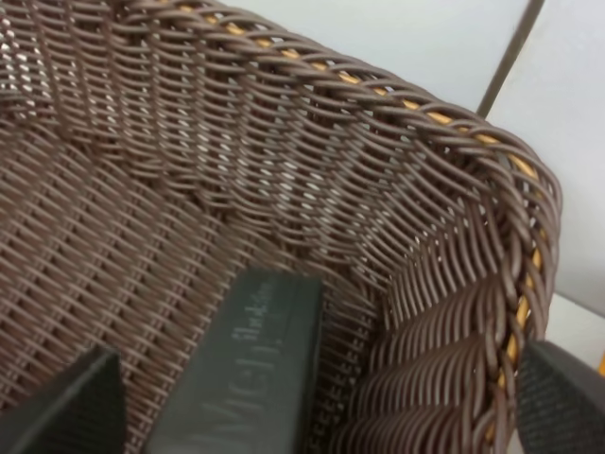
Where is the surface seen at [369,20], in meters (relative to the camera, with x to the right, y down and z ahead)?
(0.033, -0.109, 0.301)

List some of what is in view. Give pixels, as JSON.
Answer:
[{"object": "dark grey bottle", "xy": [250, 368]}]

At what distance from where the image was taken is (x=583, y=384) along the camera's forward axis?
0.096 m

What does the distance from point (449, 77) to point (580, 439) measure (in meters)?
0.239

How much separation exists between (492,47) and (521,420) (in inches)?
8.29

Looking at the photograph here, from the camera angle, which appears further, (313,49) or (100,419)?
(313,49)

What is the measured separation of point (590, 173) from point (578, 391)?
0.204 meters

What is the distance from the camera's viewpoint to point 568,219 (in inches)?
11.42

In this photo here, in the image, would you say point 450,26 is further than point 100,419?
Yes

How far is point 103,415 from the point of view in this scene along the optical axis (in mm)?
92

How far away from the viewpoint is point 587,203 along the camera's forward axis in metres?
0.280

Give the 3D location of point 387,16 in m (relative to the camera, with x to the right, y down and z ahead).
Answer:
(0.041, -0.108, 0.293)

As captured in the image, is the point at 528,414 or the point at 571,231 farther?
the point at 571,231

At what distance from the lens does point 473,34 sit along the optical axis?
274 millimetres

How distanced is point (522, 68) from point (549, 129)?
0.102 feet

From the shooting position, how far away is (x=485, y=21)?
26.6cm

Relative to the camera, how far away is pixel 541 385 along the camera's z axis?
0.099 metres

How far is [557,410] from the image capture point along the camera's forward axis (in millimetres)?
93
